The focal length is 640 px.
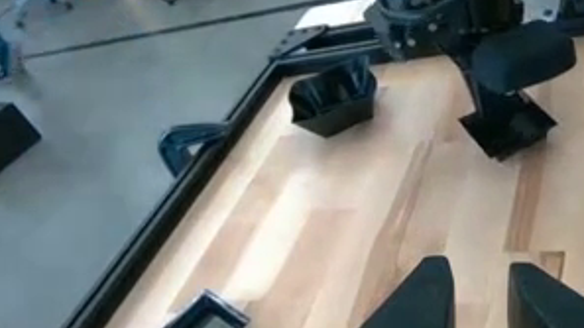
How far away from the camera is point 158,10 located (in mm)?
4223

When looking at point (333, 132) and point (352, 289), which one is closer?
point (352, 289)

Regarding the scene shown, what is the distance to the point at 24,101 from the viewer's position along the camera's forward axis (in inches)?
152.31

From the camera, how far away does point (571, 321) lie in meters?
0.07

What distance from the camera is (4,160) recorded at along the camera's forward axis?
3.28 m

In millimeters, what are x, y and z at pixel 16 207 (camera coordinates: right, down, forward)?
(-1100, 180, 2890)

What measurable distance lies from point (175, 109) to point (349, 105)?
2.46m

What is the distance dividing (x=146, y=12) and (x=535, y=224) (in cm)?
416.5

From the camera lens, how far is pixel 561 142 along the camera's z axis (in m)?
0.48

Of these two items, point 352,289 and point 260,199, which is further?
point 260,199

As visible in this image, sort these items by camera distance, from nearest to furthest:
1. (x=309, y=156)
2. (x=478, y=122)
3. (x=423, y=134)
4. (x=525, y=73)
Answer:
(x=525, y=73) < (x=478, y=122) < (x=423, y=134) < (x=309, y=156)

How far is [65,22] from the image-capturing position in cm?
480.5

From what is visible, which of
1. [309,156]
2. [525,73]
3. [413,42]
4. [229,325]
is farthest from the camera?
[309,156]

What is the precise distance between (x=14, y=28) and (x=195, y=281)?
5082mm

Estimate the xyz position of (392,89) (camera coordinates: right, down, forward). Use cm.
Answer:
(10.5, -7.7, 65.3)

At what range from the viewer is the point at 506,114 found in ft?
1.66

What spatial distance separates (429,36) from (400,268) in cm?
16.7

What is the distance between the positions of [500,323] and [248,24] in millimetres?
3206

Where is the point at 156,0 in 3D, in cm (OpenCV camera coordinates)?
(-85.0, -106.4, 444.0)

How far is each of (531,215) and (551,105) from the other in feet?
0.44

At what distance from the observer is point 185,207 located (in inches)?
25.08

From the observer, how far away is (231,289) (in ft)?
1.70
